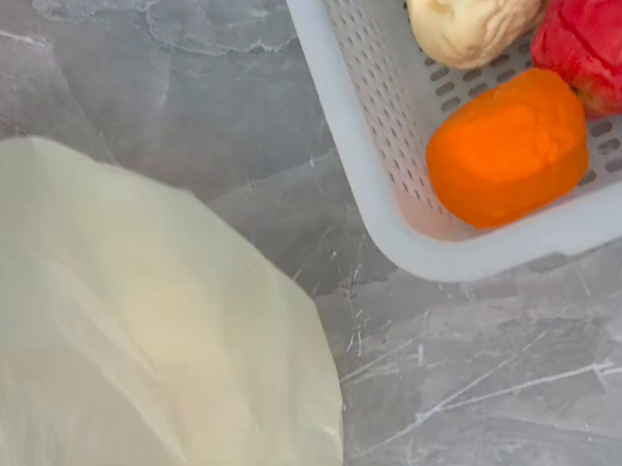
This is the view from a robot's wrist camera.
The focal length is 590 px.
[request] Is the separation between the spot at pixel <534, 78> and the camera under 40 centimeters? Format: JSON
[reply] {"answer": true}
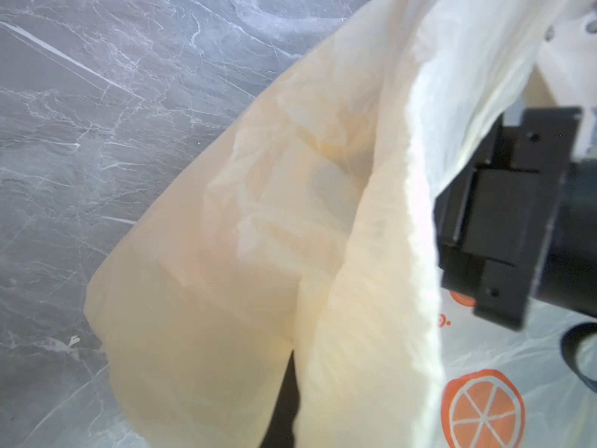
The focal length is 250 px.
[request] Is the separation between the spot at pixel <167, 33> and the camera under 40 centimeters? Format: JSON
[reply] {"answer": true}
